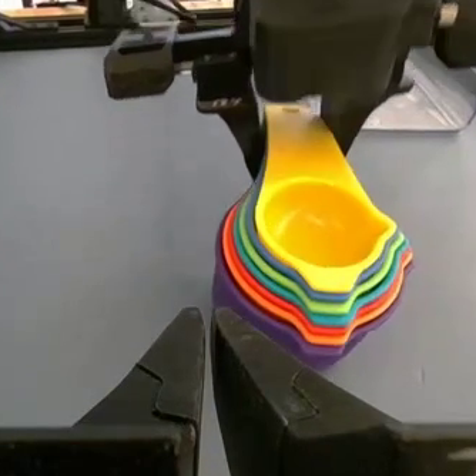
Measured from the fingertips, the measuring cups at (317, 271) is 9 centimeters away.
